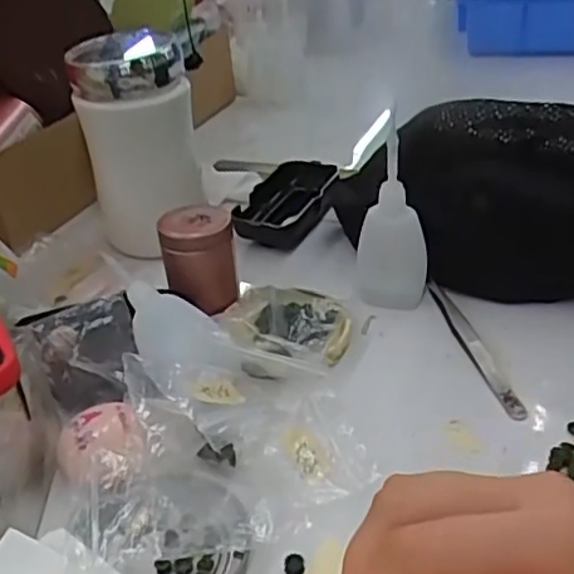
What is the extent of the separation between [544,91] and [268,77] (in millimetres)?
360

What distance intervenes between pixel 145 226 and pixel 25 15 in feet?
0.719

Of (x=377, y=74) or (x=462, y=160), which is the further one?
(x=377, y=74)

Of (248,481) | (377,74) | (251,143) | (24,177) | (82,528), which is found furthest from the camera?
(377,74)

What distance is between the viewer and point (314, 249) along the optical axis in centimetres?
54.5

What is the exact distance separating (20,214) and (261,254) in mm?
177

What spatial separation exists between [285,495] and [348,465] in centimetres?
3.3

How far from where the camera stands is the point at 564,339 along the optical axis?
41.6 cm

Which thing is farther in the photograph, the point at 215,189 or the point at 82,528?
the point at 215,189

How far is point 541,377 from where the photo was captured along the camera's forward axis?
38.9 centimetres

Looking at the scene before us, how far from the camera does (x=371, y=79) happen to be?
104.3cm

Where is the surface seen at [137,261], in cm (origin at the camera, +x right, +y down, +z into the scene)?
(-10.9, -1.8, 53.2)

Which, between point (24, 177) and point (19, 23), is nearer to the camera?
point (24, 177)

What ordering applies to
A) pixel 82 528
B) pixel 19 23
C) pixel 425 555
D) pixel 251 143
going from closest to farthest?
pixel 425 555, pixel 82 528, pixel 19 23, pixel 251 143

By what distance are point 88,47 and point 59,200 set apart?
115 millimetres

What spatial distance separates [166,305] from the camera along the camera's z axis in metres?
0.411

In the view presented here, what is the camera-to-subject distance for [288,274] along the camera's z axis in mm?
526

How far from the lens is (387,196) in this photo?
0.429m

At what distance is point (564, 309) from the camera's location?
447 mm

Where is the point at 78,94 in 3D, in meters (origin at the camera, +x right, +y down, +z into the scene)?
(-0.135, -0.124, 0.480)

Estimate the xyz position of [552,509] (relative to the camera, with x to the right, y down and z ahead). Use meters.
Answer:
(0.069, 0.058, 0.180)

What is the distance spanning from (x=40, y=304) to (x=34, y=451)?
0.549ft

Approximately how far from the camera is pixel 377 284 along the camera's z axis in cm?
45.6
